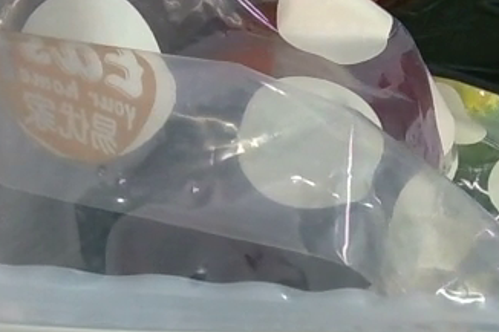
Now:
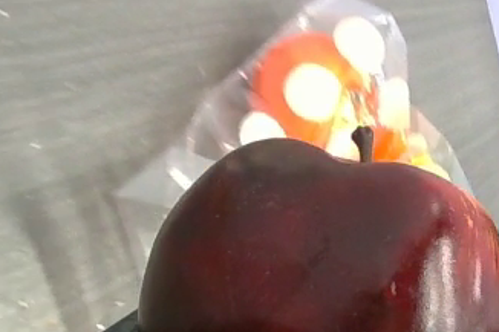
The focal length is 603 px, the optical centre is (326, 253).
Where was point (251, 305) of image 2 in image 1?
moved
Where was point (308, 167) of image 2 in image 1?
moved
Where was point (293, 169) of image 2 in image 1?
moved
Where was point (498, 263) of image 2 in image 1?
moved
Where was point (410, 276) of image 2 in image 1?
moved
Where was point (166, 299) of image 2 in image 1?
moved
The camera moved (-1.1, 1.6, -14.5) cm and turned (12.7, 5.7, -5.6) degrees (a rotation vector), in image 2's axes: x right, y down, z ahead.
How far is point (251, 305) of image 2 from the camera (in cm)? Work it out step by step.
In image 1: it moved, so can't triangulate
Estimated depth ≈ 10.0 cm
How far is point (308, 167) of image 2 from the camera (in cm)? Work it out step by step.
In image 1: it moved, so can't triangulate
Estimated depth ≈ 10.8 cm
